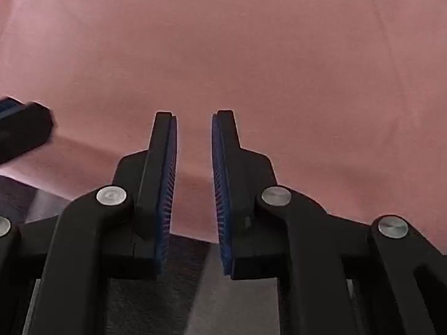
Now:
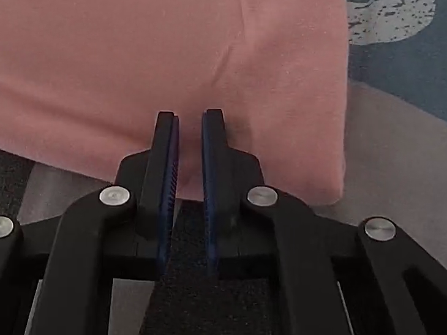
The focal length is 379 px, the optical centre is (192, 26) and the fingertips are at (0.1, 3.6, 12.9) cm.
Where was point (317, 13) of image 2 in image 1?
out of view
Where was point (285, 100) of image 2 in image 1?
out of view
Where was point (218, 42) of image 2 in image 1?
[380, 114]
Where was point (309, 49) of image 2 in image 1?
out of view
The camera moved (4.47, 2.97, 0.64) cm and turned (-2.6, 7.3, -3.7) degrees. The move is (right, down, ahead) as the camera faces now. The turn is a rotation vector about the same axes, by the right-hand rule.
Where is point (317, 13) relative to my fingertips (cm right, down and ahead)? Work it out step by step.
In image 1: out of view, so can't triangulate
Depth by eye ≈ 12.5 cm
Right of the camera ≈ 4.3 cm
Down from the camera ≈ -0.4 cm
Offset = (right, down, depth) - fingertips = (4.3, -0.4, 12.5) - (0.1, 3.6, 12.9) = (4.2, -4.0, -0.4) cm
Would the fingertips close on that exact spot? no
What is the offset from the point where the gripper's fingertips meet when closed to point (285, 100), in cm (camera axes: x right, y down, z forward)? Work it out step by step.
In image 1: out of view, so can't triangulate
Depth by eye ≈ 11.5 cm
Right of the camera = (x - centre x) * depth / focal length = (285 - 192) * 11.5 / 379 = 2.8 cm
Down from the camera = (y - centre y) * depth / focal length = (100 - 26) * 11.5 / 379 = 2.2 cm
Offset = (right, down, depth) - fingertips = (2.8, 2.2, 11.5) - (0.1, 3.6, 12.9) = (2.7, -1.4, -1.4) cm
Would the fingertips close on that exact spot? maybe
